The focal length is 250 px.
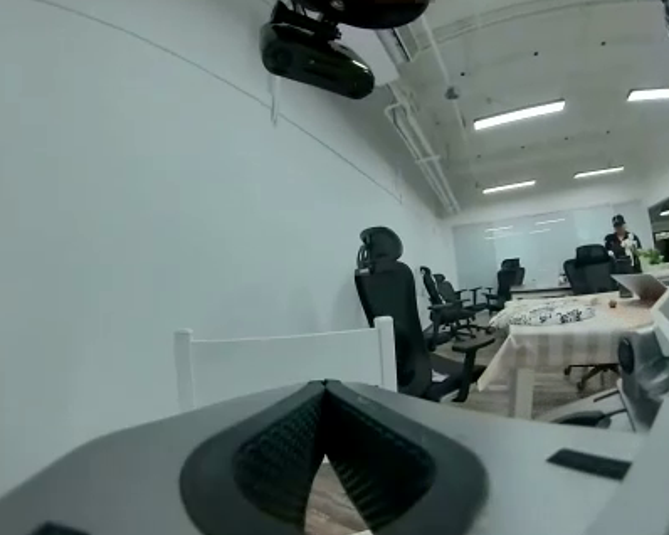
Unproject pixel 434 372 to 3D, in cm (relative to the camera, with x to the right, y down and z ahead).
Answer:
(44.2, 46.1, 104.6)

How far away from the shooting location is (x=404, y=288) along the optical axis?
3.268 ft

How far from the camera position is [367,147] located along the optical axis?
102.38 inches

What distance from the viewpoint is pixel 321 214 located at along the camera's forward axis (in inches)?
71.15

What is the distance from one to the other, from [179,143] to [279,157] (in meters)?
0.656

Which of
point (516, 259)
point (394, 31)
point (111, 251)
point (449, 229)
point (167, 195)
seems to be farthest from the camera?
point (449, 229)

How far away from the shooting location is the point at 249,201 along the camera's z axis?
1.260m

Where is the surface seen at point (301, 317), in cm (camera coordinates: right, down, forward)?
(-20.3, 31.1, 156.1)

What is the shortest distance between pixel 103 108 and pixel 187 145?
38.5 centimetres

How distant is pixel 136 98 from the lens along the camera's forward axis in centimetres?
74.7

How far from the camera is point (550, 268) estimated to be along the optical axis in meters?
4.390

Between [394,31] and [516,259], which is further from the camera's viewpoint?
[516,259]

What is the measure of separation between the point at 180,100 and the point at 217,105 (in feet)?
0.695

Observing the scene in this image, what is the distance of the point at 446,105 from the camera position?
10.877 ft

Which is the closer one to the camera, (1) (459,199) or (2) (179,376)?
(2) (179,376)

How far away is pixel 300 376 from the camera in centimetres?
36.7

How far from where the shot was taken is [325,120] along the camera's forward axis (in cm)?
193.5

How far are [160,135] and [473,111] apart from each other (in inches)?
158.32

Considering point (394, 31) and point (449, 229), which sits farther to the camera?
point (449, 229)

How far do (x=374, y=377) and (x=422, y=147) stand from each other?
11.257 feet

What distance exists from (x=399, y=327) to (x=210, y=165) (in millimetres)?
1125

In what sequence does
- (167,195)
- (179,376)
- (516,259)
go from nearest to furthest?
(179,376) < (167,195) < (516,259)

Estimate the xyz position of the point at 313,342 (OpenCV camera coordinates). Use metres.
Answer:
(-0.031, 0.115, 0.381)
